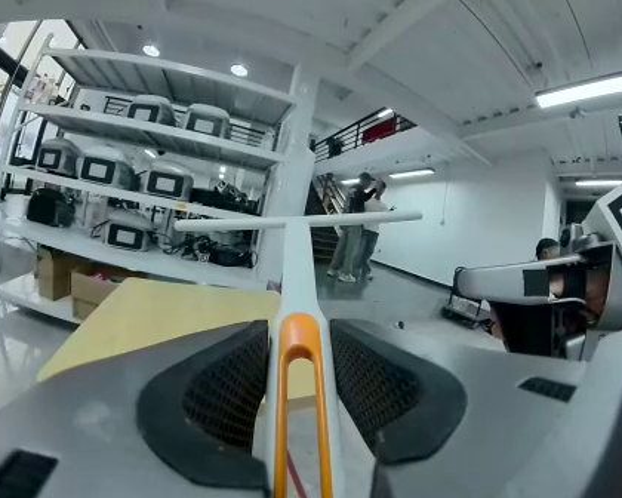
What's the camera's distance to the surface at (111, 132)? Approximately 1.1 metres.
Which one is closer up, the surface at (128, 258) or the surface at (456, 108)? The surface at (128, 258).
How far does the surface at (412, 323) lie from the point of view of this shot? Approximately 2.7 metres.
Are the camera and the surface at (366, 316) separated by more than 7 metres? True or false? False.
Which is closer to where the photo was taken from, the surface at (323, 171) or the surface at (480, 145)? The surface at (480, 145).
